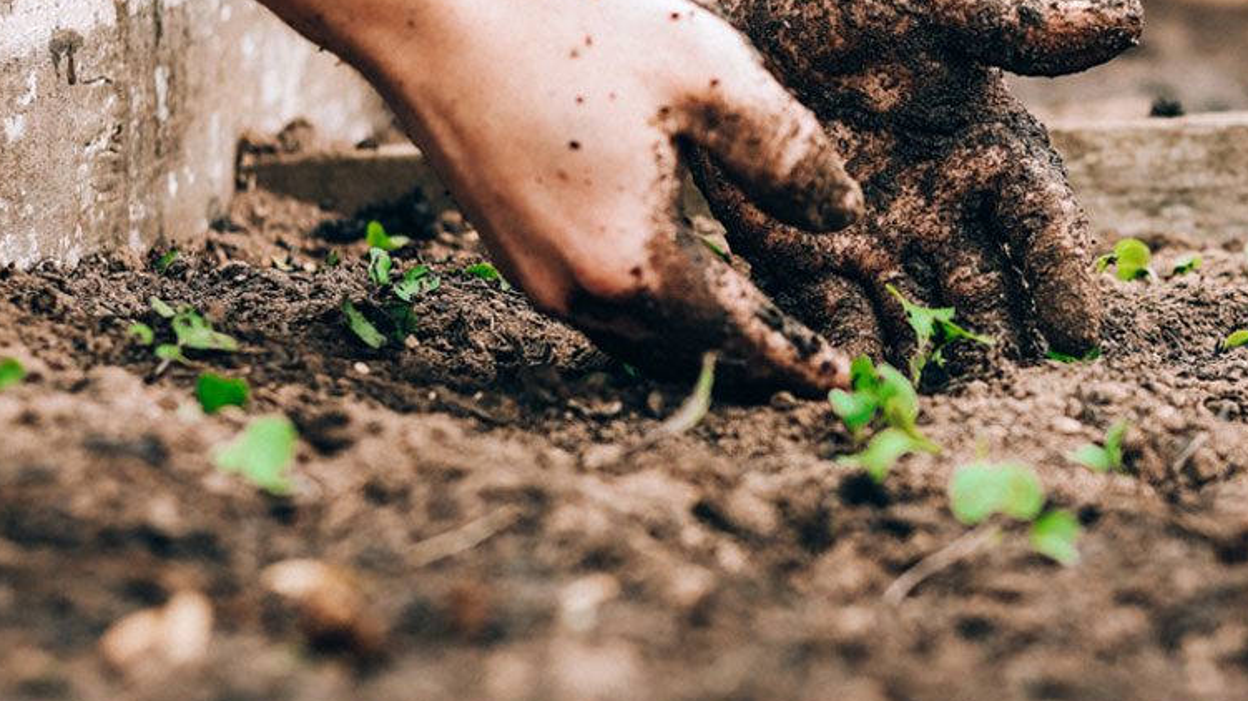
The range from the camera to the small green sprout @ (1014, 504) is 26.1in.
